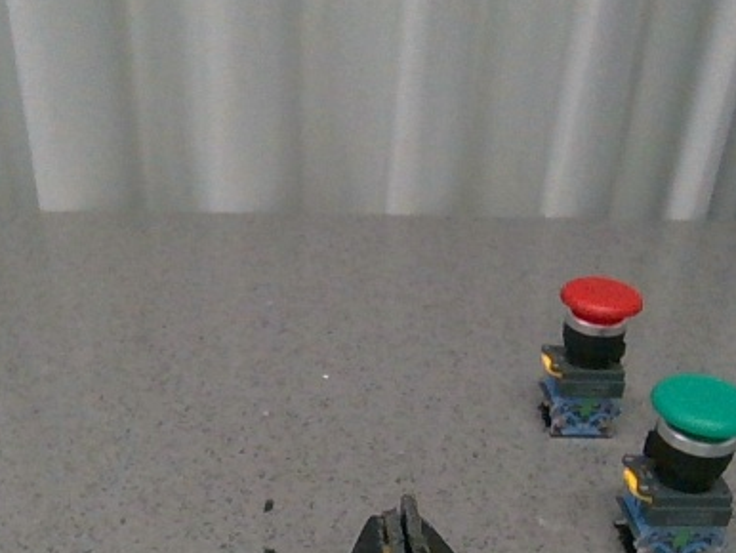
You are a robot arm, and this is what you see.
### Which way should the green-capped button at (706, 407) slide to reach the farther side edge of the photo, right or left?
Left.

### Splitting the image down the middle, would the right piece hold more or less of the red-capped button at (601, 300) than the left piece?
More.

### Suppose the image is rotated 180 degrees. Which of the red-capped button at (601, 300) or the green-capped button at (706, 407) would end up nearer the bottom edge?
The red-capped button.

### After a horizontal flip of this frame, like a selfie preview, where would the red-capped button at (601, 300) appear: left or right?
Left.

